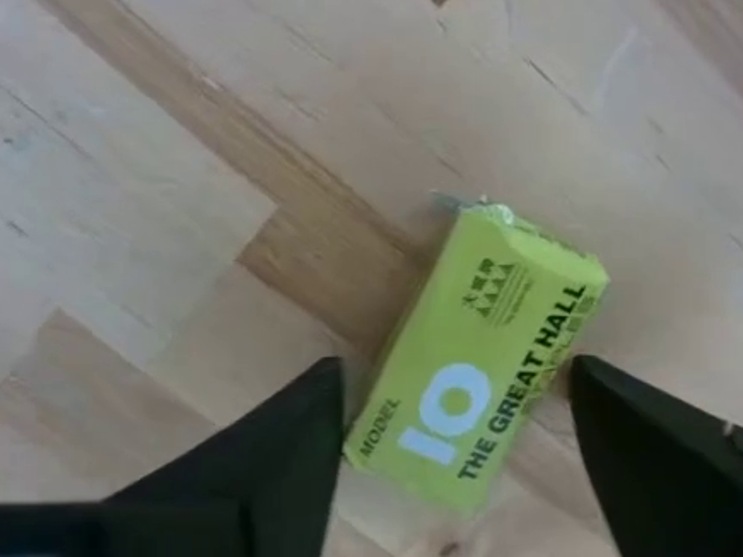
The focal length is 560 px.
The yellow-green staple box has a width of 26 millimeters.
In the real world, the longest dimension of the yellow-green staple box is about 51 millimeters.
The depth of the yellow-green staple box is 92 millimeters.
